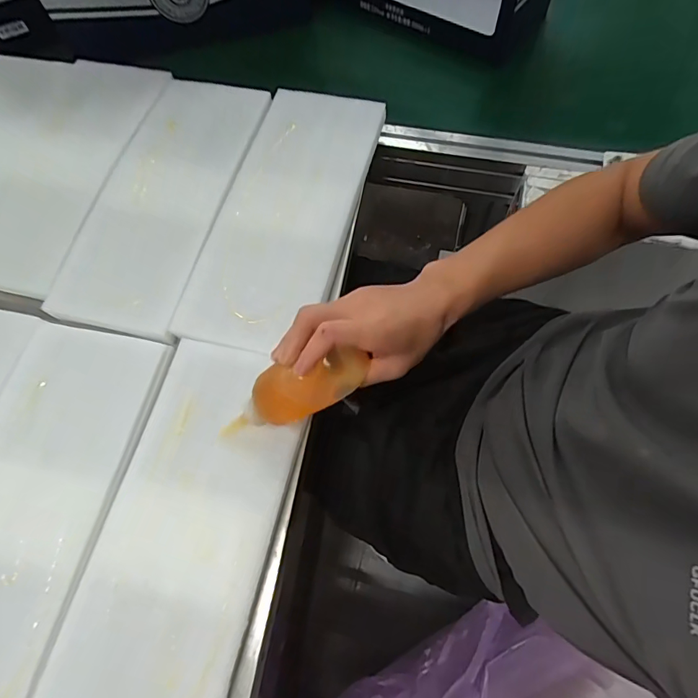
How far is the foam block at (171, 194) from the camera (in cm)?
55.0
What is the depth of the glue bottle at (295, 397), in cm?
39.6
